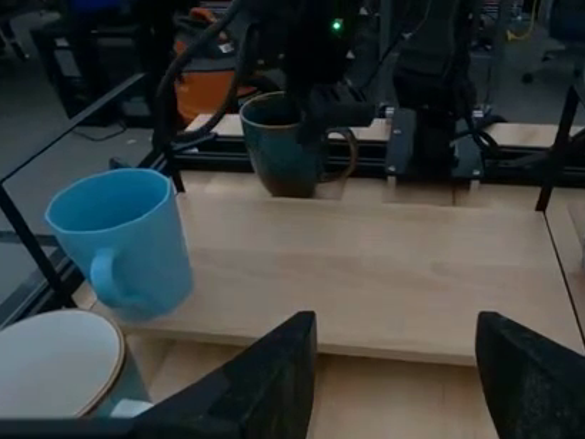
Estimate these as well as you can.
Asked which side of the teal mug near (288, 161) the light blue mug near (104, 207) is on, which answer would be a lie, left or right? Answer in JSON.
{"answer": "right"}
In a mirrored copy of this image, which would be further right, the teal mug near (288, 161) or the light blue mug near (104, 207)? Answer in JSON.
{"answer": "the light blue mug"}
